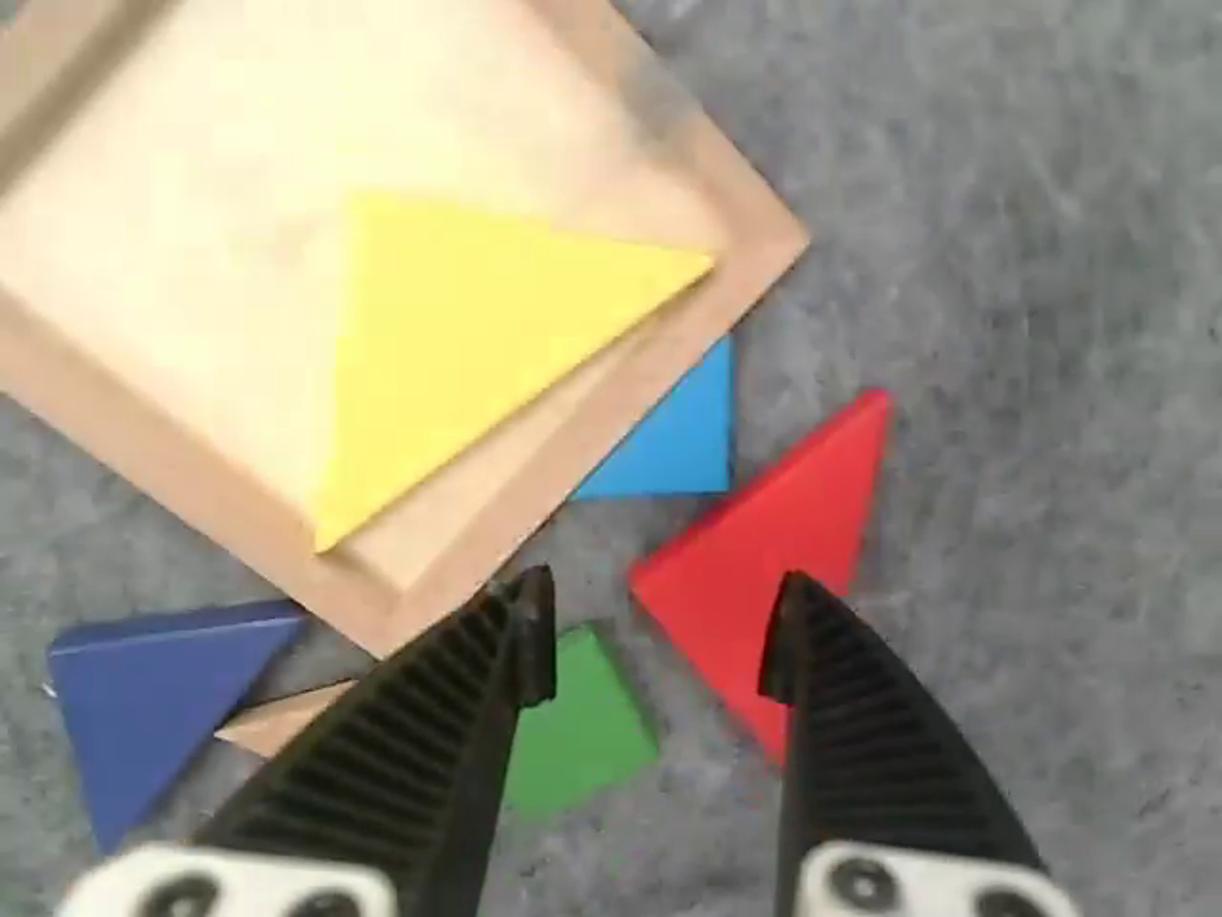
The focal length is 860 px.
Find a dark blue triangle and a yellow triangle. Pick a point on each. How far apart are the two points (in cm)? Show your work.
Dark blue triangle: at (144, 698), depth ≈ 16.5 cm
Yellow triangle: at (468, 335), depth ≈ 16.0 cm
Offset in the image plane ≈ 9.3 cm
Depth offset = 16.5 − 16.0 = 0.5 cm
Straight-line distance = √(offset in the image plane² + depth offset²) = √(9.3² + 0.5²) = 9.3 cm
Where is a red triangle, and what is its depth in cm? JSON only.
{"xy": [774, 545], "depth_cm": 18.3}
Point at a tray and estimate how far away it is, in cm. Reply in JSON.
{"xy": [155, 230], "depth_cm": 15.3}
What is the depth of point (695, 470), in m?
0.177
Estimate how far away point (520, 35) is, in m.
0.158
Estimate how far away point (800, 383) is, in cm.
18.4
